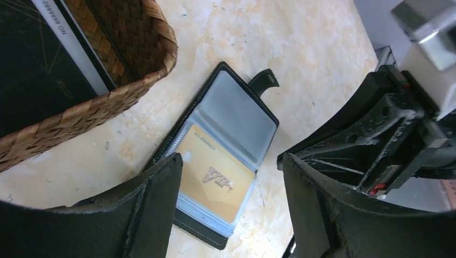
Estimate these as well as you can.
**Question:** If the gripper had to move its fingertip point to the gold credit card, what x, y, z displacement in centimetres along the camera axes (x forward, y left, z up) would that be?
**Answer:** (6.4, 1.3, -2.6)

